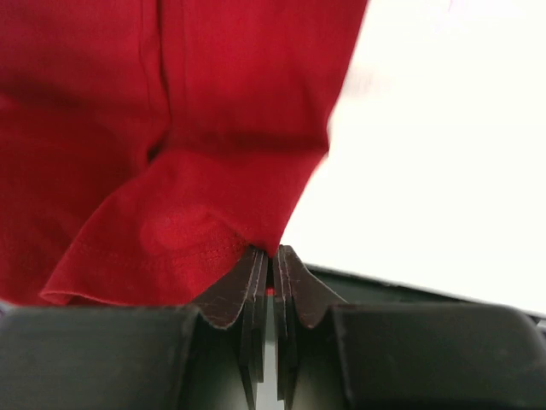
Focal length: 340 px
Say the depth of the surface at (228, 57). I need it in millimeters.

199 mm

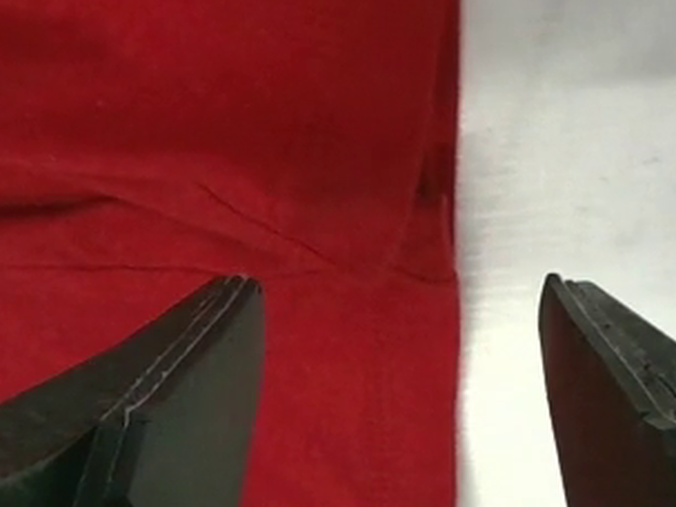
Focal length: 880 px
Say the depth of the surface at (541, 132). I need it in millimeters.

190 mm

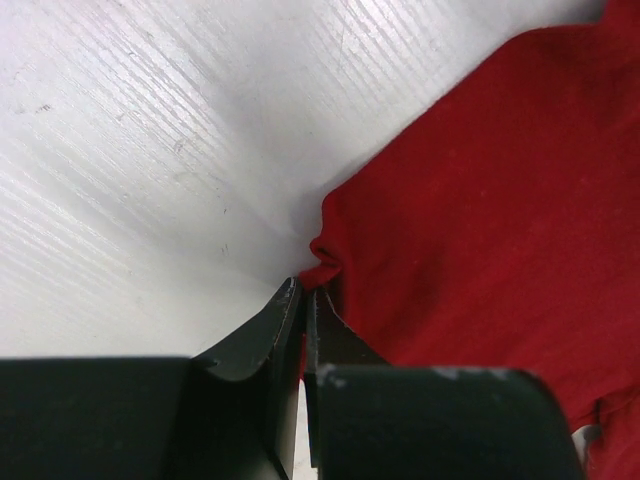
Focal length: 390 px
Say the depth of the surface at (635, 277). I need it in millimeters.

163 mm

